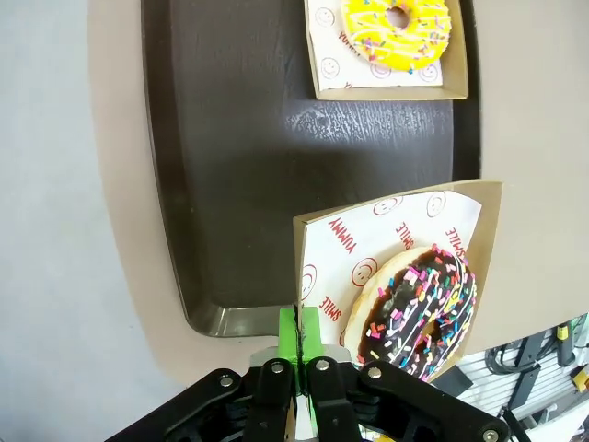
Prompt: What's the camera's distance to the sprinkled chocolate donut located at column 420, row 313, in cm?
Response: 16.8

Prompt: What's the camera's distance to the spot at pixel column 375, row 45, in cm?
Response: 22.2

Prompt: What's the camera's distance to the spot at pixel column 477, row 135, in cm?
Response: 26.1

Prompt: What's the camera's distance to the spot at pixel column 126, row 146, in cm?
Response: 27.6

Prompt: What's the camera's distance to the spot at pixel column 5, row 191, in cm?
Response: 30.2

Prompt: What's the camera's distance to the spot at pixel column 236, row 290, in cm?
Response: 32.8

